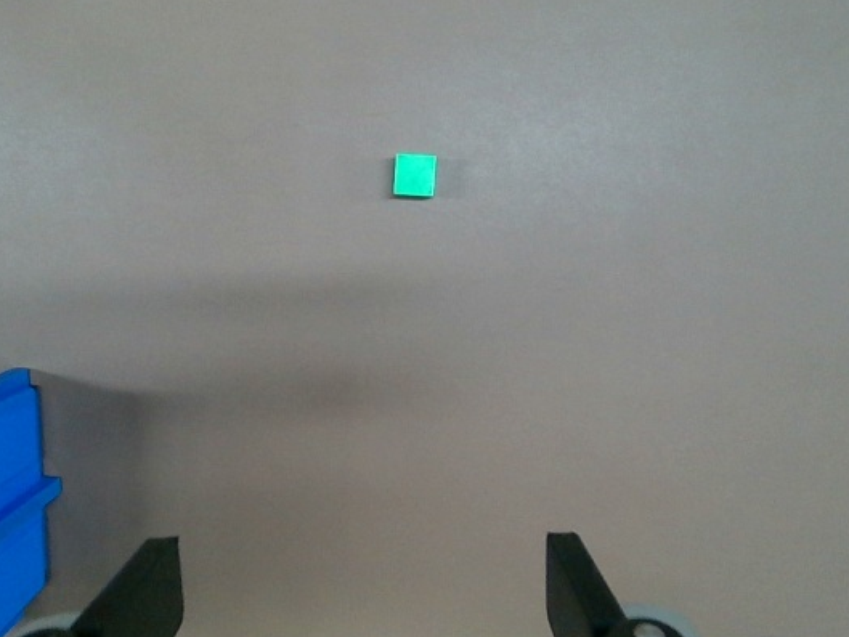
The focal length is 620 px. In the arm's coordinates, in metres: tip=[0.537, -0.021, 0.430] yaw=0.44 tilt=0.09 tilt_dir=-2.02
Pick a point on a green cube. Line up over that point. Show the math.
Green cube: at (413, 169)
Where the gripper would land: (420, 305)
Offset right in the image ≈ -0.005 m
Offset up in the image ≈ 0.124 m
Image right, in the arm's axes = (cos(yaw), sin(yaw)) = (cos(0.44), sin(0.44)) = (0.905, 0.426)
Image up, in the arm's axes = (-sin(yaw), cos(yaw)) = (-0.426, 0.905)
Move = offset right × image right + offset up × image up = -0.005 × (0.905, 0.426) + 0.124 × (-0.426, 0.905) = (-0.057, 0.110) m
Goal = tip + move = (0.537, -0.021) + (-0.057, 0.110) = (0.480, 0.089) m
Length of the move = √((-0.057)² + 0.110²) = 0.124 m
Lined up already (within 0.02 m)? 0.124 ≥ 0.02, so no
